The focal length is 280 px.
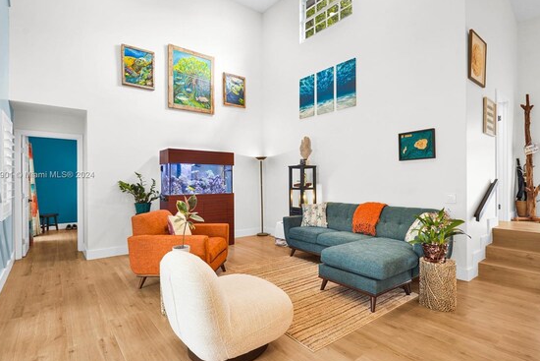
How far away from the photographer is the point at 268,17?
6819mm

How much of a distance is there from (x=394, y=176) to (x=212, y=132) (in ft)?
12.6

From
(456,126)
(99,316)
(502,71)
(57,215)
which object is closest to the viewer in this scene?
(99,316)

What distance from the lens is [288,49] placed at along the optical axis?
6.24 metres

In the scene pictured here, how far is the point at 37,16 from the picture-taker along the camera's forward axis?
4.48m

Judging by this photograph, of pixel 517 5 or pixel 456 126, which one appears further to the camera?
pixel 517 5

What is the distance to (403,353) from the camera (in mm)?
2056

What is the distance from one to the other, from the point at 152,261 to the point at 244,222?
344cm

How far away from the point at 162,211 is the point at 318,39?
4.30 m

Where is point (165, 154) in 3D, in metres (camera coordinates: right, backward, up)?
(-1.87, -5.22, 0.46)

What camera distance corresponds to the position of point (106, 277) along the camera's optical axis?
3.91 m

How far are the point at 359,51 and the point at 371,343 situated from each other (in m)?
4.33

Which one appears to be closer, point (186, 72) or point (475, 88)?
point (475, 88)

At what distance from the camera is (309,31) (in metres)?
5.81

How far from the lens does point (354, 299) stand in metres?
2.99

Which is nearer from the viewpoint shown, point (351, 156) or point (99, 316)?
point (99, 316)

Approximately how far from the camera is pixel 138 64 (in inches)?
209

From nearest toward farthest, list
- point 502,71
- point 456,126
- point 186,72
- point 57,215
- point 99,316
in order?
point 99,316 → point 456,126 → point 502,71 → point 186,72 → point 57,215

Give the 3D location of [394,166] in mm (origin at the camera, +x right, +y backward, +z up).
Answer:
(1885, -4218, 209)

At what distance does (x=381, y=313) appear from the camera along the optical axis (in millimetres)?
2689

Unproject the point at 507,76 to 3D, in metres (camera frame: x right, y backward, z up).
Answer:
(4.18, -4.79, 1.83)

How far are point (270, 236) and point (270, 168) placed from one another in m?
1.57

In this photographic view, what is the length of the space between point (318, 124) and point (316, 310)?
361 centimetres
